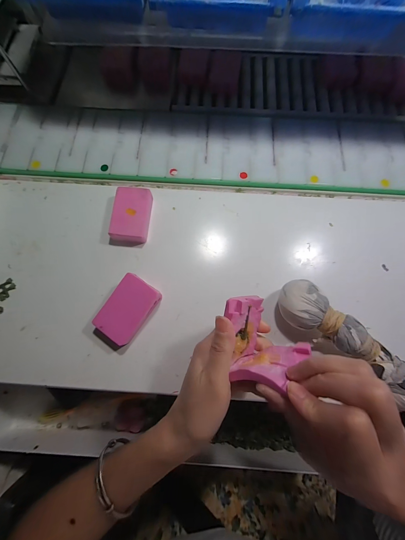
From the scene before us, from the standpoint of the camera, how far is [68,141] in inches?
12.56

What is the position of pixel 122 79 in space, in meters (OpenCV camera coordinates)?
(-0.128, -0.305, 0.357)

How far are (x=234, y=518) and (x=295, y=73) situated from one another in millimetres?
644

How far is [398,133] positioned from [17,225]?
1.807 ft

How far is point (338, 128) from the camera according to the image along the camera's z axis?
324 mm

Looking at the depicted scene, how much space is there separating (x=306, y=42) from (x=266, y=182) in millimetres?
140

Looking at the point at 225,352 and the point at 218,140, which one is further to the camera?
the point at 218,140

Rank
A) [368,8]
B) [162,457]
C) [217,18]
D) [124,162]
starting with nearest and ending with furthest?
[162,457]
[368,8]
[217,18]
[124,162]

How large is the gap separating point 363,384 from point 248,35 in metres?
0.331

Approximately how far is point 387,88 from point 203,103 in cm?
28.8

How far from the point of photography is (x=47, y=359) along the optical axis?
0.828ft

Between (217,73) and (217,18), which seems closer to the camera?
(217,18)

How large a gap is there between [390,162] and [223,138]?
0.238 m

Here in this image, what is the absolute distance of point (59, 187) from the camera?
0.313 m

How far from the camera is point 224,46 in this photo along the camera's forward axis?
0.242m

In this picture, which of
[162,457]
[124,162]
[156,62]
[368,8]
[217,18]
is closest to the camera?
[162,457]

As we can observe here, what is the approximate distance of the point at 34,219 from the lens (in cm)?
29.6

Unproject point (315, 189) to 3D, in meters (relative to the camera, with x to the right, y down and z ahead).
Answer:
(0.154, -0.110, 0.304)

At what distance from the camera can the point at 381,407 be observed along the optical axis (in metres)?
0.111

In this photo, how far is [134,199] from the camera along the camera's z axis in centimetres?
27.9

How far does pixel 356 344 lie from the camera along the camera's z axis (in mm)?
213

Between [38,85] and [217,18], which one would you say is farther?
[38,85]

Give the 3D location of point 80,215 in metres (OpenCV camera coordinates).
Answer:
(-0.164, -0.074, 0.300)
